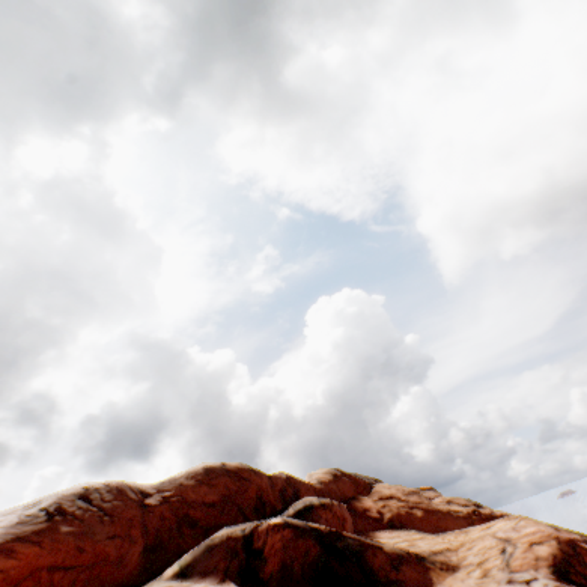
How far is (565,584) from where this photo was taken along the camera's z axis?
62.7 ft

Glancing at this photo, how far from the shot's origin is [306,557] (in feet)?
68.6

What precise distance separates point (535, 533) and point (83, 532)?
20996mm

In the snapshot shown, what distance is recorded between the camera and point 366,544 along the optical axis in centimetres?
2265

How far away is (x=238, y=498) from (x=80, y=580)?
8459 millimetres

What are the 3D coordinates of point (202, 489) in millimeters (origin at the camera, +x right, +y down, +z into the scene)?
(-4809, 10866, 26446)

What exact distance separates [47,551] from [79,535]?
4.87 feet

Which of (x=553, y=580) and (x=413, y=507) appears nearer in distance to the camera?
(x=553, y=580)

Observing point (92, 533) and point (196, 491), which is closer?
point (92, 533)

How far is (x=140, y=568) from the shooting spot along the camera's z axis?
22960mm

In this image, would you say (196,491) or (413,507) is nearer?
(196,491)

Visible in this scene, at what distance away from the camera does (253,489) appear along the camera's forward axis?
27.7 metres

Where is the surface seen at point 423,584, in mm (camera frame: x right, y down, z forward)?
(5725, 12893, 21104)

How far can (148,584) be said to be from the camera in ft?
65.1

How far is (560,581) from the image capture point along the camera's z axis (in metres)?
19.4

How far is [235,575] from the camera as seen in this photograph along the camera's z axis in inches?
788

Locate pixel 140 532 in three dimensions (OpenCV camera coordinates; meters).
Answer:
(-7.20, 11.64, 23.60)

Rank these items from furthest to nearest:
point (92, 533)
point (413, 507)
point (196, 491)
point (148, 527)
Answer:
point (413, 507), point (196, 491), point (148, 527), point (92, 533)

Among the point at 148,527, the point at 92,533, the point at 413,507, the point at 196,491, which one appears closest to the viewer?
the point at 92,533

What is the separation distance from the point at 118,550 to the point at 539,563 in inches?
737

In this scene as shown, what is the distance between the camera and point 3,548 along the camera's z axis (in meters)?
19.8

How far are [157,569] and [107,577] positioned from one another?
2.33 meters

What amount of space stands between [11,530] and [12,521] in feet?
2.20
